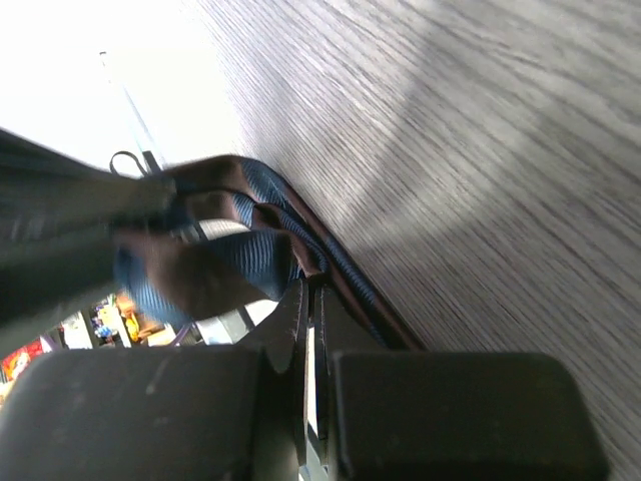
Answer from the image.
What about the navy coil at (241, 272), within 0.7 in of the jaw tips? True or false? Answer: False
